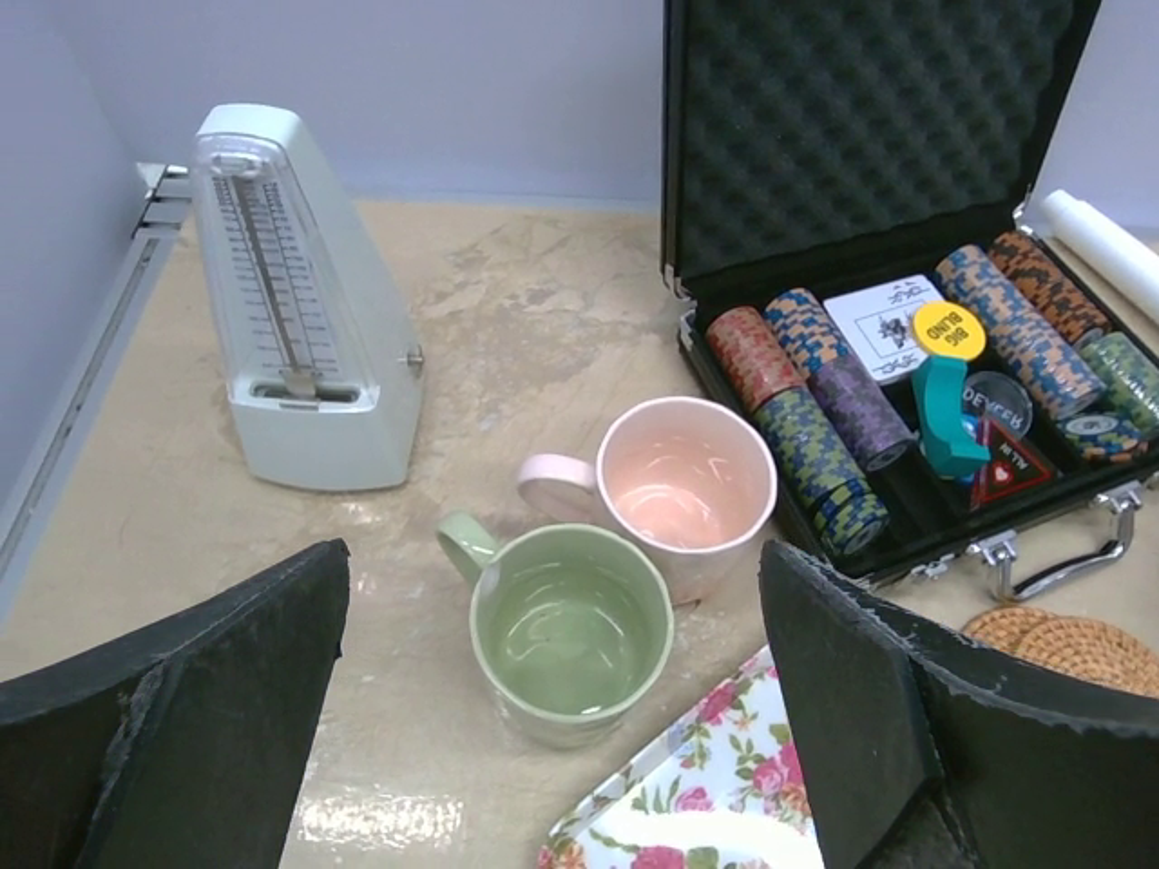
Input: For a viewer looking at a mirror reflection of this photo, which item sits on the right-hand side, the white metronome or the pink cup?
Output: the white metronome
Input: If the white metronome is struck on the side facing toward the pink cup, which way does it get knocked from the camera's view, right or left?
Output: left
